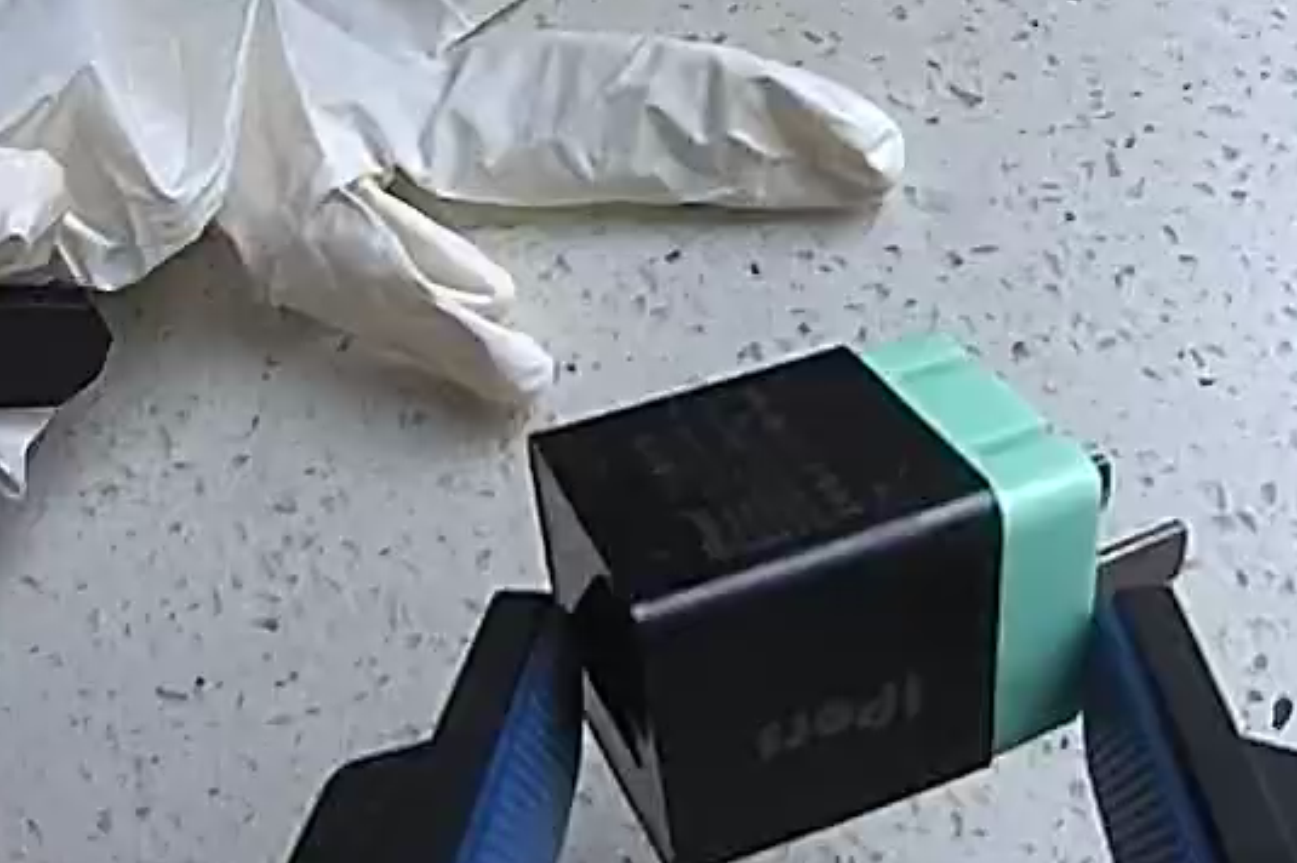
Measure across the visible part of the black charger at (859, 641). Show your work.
Real size ≈ 3.6 cm
Opposite edges: (777, 361), (906, 799)
Apparent size = √((906 - 777)² + (799 - 361)²) = 457 px
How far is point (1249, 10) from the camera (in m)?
0.229
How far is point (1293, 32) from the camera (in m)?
0.227
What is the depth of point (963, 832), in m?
0.192
